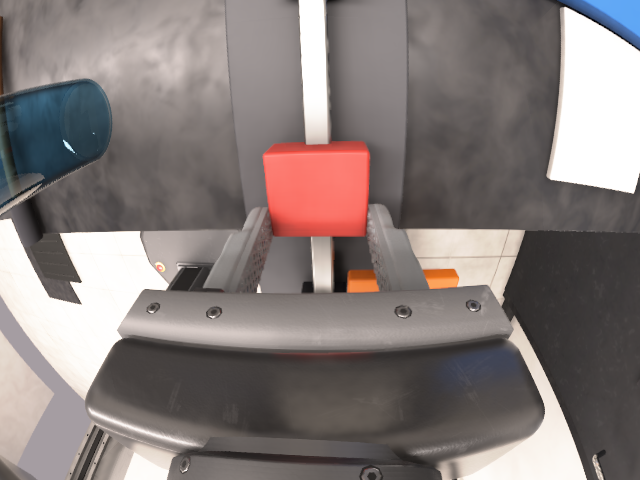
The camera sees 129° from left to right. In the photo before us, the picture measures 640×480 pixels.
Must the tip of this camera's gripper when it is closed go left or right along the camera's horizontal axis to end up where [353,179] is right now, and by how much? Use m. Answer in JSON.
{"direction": "right", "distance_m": 0.018}

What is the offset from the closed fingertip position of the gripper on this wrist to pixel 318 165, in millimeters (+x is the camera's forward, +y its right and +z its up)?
(-22, 0, 27)

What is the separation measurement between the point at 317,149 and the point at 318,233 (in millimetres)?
47

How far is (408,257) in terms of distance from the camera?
0.111 meters

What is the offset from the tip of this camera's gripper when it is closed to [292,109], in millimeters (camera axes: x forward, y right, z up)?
(-4, -16, 68)

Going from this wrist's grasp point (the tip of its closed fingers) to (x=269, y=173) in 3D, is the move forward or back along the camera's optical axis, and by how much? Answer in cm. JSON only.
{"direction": "back", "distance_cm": 1.9}

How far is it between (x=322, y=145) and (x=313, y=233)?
0.163 feet

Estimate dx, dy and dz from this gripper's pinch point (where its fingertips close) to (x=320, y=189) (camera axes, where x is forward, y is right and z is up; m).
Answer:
(-0.016, 0.001, 0.015)

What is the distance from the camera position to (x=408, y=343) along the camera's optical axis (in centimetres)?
6.1

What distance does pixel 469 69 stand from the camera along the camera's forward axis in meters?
0.145

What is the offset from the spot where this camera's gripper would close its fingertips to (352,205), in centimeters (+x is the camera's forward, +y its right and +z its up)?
(-1.2, 1.8, 0.7)

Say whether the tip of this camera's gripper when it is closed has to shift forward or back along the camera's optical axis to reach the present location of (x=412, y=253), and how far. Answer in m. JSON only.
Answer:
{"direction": "back", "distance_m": 0.049}

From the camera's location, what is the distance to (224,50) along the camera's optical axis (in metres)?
0.149

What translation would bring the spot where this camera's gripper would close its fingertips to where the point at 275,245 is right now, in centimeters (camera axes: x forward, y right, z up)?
(4.7, -3.2, -1.5)

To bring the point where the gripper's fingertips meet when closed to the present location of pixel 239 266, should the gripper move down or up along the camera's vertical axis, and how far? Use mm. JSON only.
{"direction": "down", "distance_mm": 22}

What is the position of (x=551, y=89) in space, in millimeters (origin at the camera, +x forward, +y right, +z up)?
(140, 171, 111)

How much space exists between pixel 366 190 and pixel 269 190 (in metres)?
0.052

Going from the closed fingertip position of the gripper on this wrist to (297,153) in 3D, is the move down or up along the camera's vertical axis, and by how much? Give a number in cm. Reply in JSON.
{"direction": "up", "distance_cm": 3.2}

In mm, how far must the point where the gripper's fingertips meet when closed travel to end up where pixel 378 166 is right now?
53

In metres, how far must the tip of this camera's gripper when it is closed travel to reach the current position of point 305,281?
0.076
